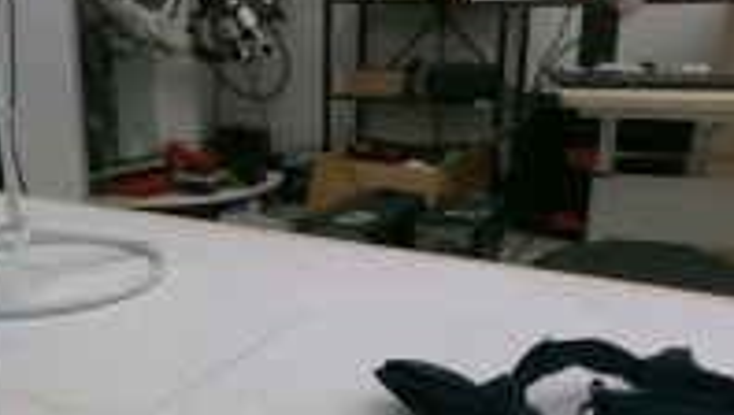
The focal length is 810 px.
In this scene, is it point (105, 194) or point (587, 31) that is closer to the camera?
point (587, 31)

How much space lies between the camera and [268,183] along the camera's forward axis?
316.0 centimetres

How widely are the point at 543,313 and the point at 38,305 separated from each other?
23.7 centimetres

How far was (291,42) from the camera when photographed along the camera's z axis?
3468mm

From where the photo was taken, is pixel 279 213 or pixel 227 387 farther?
pixel 279 213

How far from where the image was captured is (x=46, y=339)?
337 millimetres

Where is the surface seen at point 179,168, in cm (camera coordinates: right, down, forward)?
(-72.6, -14.8, 308.7)

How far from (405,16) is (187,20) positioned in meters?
0.88

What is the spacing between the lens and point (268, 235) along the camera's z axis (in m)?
0.51

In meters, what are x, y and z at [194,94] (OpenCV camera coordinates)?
(-0.715, -0.461, 3.332)

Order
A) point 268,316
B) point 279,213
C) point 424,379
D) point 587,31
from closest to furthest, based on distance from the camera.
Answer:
point 424,379 < point 268,316 < point 587,31 < point 279,213

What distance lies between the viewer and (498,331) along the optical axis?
0.36 metres

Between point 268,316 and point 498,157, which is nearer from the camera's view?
point 268,316

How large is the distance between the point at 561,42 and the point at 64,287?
2.93 m

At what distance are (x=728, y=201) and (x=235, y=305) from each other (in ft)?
5.42

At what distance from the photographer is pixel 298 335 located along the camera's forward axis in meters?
0.35

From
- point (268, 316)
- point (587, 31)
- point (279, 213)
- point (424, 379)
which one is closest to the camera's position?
point (424, 379)

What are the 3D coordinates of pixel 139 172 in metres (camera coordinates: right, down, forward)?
(-0.877, -0.134, 3.050)

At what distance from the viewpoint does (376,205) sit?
187.0 centimetres

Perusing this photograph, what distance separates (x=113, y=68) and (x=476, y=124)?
4.581 ft

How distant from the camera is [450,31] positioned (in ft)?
10.65

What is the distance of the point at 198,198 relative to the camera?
2958 millimetres

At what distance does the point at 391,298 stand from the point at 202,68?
3201mm
